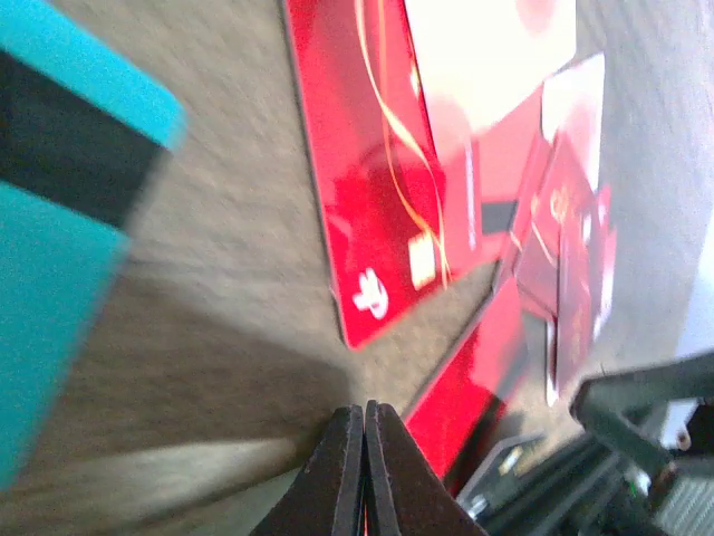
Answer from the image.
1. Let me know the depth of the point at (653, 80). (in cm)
In camera coordinates, the point at (653, 80) has a depth of 22.9 cm.
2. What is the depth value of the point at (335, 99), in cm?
The point at (335, 99) appears at a camera distance of 7.6 cm.
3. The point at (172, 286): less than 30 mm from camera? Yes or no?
no
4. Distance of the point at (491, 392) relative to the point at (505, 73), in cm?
Going straight from the point at (505, 73) to the point at (491, 392) covers 10.0 cm.
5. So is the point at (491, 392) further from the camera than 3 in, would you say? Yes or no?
yes
